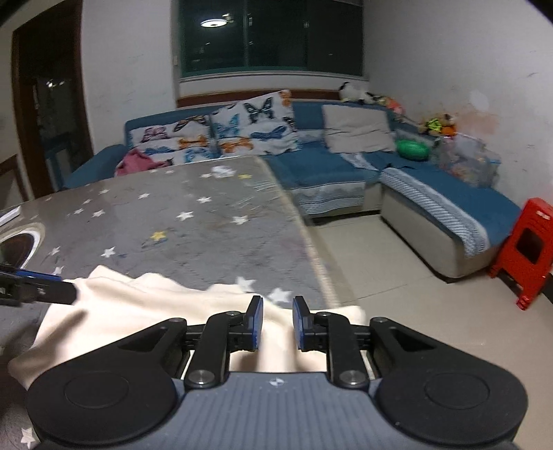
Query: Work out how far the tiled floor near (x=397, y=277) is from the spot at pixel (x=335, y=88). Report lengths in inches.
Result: about 82.8 in
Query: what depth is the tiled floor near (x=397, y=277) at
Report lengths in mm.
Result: about 1182 mm
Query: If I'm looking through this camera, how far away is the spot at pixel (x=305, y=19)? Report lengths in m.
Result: about 1.995 m
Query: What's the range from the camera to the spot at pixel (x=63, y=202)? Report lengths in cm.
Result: about 45.5 cm
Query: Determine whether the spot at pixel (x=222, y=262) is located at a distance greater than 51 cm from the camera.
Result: no
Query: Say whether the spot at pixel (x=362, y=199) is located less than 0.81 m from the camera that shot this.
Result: no
